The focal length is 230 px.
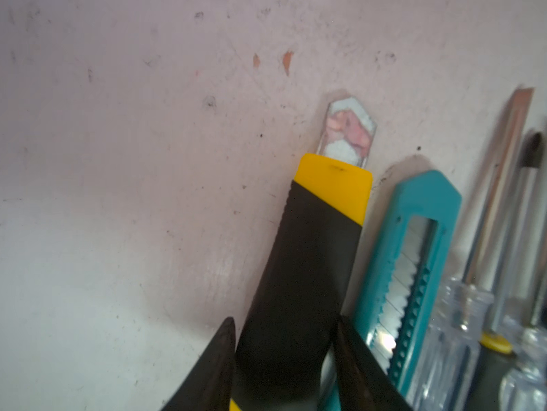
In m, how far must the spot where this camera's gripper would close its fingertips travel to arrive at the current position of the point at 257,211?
0.048

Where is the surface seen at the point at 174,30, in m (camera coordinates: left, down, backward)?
(0.040, -0.066, -0.094)

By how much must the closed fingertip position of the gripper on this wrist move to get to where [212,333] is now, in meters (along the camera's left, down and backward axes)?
(0.032, 0.008, -0.017)

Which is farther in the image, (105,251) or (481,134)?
(105,251)

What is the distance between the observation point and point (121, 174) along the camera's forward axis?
0.106 meters

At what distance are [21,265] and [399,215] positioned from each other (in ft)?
0.583

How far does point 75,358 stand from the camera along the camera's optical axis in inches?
4.87

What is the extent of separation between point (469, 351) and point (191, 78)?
14.8cm

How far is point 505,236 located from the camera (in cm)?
8.8

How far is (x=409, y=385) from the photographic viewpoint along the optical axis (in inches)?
3.40

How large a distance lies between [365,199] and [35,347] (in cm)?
17.8

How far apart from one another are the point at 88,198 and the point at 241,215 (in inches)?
2.85

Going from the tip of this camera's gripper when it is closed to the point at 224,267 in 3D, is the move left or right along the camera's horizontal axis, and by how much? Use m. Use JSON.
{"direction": "left", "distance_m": 0.026}

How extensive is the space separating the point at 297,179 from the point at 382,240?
40mm

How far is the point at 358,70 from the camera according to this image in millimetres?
88

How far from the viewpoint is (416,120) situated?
0.288 feet

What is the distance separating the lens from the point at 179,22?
93mm

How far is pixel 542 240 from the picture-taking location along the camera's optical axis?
87mm

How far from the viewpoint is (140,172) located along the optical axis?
0.344 feet

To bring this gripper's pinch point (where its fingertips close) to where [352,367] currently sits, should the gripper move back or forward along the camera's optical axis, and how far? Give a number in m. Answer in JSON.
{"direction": "back", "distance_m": 0.022}

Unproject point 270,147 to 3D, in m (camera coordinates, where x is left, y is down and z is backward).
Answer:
(0.001, -0.023, -0.096)

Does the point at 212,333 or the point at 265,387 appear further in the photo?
the point at 212,333

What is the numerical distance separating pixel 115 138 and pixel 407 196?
12.4 centimetres

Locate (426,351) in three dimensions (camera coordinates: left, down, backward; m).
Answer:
(-0.060, 0.053, -0.087)
